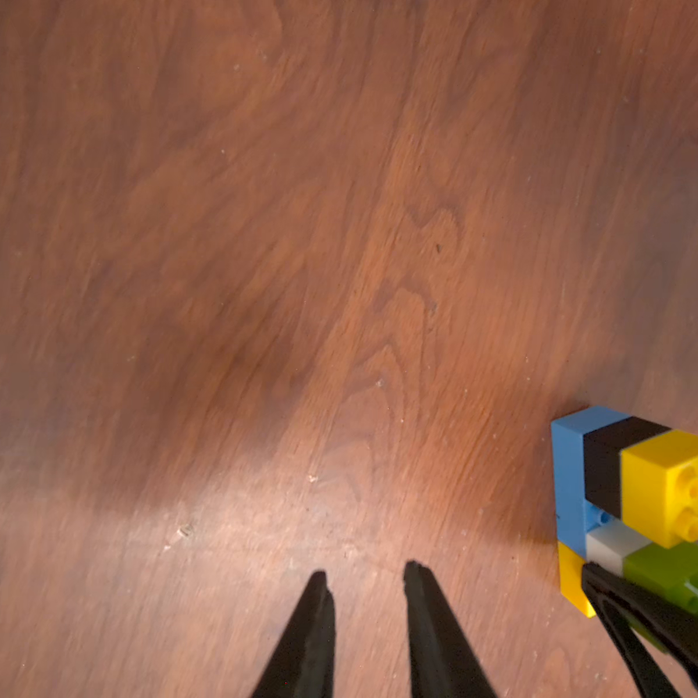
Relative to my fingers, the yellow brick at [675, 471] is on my right.
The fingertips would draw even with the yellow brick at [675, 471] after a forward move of fifty-one millimetres.
